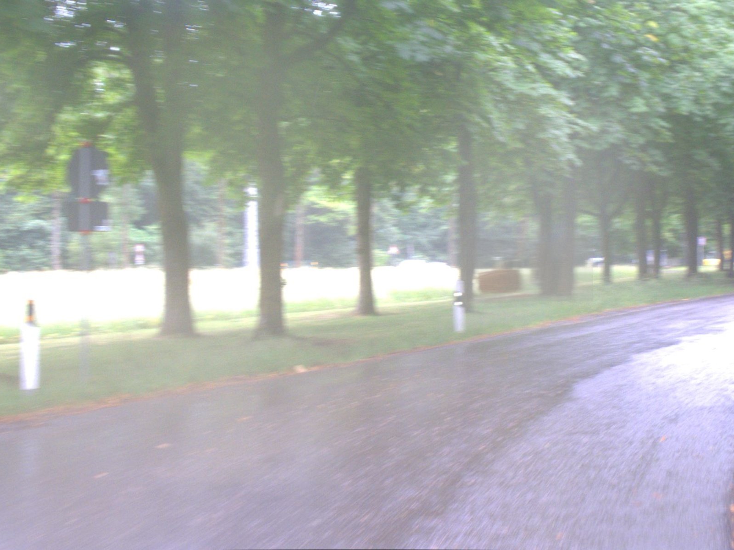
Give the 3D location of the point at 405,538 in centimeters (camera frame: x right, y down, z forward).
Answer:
(20, 134, 807)

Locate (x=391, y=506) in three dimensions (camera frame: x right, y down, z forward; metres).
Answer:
(0.14, 1.32, 9.04)

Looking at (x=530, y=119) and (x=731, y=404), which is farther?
(x=530, y=119)

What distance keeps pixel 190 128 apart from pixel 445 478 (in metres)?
23.3

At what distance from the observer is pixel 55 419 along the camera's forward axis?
45.1 feet

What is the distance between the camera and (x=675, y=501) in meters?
9.45

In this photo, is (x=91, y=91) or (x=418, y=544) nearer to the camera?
(x=418, y=544)

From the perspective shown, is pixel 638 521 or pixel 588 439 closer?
pixel 638 521

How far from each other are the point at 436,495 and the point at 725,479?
218 cm

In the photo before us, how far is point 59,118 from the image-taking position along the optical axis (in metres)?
30.9

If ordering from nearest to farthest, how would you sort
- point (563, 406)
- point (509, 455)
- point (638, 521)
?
point (638, 521)
point (509, 455)
point (563, 406)

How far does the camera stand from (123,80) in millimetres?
36468

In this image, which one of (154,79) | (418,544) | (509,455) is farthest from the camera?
(154,79)

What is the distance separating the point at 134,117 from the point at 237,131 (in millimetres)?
3829

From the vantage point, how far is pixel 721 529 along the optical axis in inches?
338

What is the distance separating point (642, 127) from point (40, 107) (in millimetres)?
19888

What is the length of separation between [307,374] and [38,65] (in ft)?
43.6

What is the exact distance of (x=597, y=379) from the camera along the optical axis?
16655mm

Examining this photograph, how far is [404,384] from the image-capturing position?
54.0 ft

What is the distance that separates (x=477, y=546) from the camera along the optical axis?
314 inches

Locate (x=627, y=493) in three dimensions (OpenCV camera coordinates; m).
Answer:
(1.59, 1.33, 9.61)

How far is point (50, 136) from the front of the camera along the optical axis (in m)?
35.5

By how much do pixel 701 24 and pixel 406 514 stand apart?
123 ft
